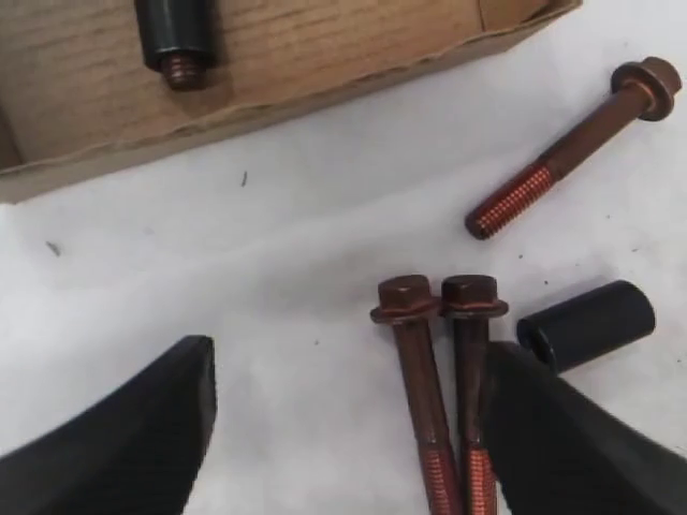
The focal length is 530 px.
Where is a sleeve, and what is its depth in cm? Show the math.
Location: (585, 321)
Endpoints: (574, 298), (598, 356)
Size in pixels = √((598 − 574)² + (356 − 298)²) = 63 px
True size ≈ 1.7 cm
Depth = focal length × true size / size in pixels = 530 × 1.7 / 63 = 14.3 cm
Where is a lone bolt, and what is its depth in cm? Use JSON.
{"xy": [575, 149], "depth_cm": 15.4}
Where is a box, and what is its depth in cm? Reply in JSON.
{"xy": [322, 63], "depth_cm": 14.9}
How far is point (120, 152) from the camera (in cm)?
11.4
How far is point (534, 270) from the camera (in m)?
0.162
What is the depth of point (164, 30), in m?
0.129
